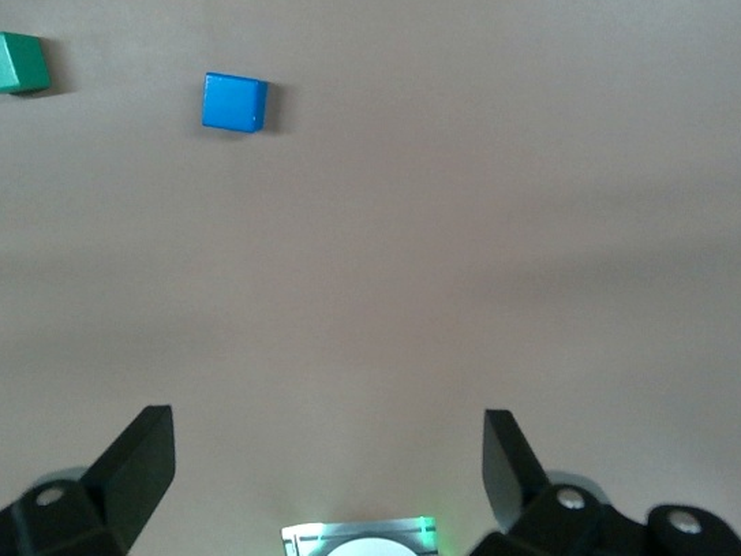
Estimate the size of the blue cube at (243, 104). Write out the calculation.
True size ≈ 5.9 cm
Edges: (203, 99), (266, 107)
Size in the image = √((266 - 203)² + (107 - 99)²) = 64 px
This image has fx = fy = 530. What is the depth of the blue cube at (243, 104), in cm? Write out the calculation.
Depth = focal length × true size / size in the image = 530 × 5.9 / 64 = 48.9 cm
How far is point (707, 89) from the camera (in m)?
0.52
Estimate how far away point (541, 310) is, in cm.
58.7
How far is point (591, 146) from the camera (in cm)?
54.0
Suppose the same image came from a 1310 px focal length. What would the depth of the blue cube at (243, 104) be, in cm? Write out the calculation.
Depth = focal length × true size / size in the image = 1310 × 5.9 / 64 = 120.8 cm
